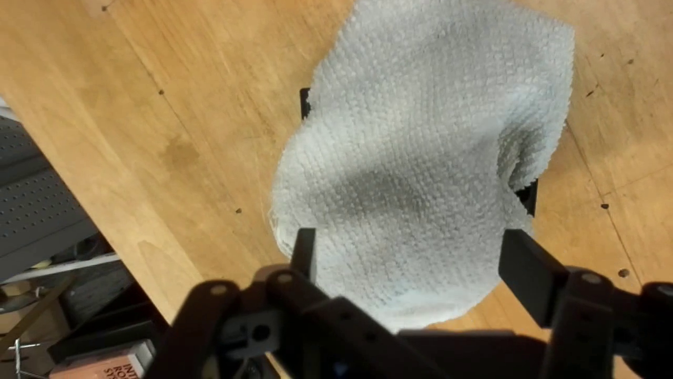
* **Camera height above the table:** 358mm.
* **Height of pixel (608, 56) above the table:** 0mm.
